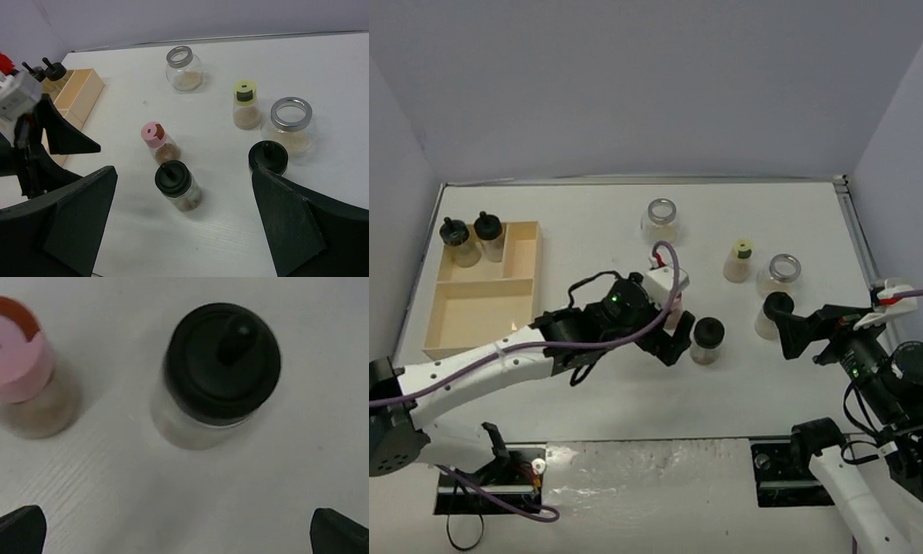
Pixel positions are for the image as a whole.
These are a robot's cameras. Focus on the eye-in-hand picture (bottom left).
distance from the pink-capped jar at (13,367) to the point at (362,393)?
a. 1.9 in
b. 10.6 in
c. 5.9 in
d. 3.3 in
b. 10.6 in
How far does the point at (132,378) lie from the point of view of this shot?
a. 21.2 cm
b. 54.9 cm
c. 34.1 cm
c. 34.1 cm
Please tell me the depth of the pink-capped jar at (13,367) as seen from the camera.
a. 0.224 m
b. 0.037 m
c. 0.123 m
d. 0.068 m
a. 0.224 m
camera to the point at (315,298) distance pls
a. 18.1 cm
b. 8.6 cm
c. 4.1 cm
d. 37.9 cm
d. 37.9 cm
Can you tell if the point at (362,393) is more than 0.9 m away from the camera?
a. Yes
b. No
b. No
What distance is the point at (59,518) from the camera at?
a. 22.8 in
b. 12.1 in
b. 12.1 in
